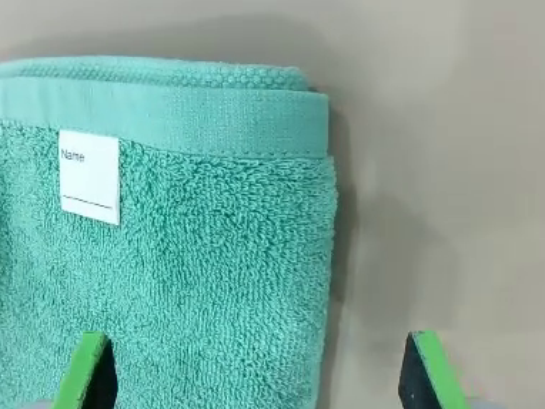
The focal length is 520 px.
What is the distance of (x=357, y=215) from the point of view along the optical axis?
16.2 cm

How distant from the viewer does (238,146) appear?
145mm

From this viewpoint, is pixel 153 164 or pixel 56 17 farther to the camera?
pixel 56 17

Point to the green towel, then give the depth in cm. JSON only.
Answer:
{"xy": [170, 265], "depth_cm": 16.5}

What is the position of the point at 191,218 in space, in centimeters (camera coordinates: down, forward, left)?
(0.4, 15.7, 2.5)

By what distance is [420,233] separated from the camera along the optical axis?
0.155 metres

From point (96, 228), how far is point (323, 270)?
0.274ft

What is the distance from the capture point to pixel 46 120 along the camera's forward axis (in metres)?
0.177

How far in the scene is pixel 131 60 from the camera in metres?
0.159

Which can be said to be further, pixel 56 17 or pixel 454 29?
pixel 56 17

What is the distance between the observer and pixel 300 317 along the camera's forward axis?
0.515ft

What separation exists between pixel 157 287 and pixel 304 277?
0.171ft

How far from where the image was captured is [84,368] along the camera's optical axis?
4.52 inches

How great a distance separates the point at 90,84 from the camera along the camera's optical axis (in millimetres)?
164

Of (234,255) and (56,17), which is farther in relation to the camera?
(56,17)

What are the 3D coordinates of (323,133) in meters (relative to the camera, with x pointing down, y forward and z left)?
(-0.021, 0.148, -0.015)

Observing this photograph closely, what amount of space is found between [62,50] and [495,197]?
0.173 meters

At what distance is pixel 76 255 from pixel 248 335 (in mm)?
76
